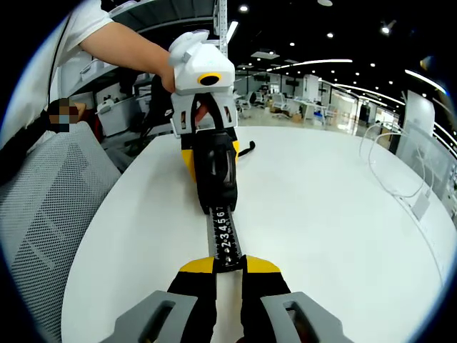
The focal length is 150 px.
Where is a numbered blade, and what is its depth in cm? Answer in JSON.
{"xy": [227, 251], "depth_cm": 11.8}
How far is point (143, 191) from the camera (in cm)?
22.5
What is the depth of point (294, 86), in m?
4.657
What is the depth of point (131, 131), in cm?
98.7
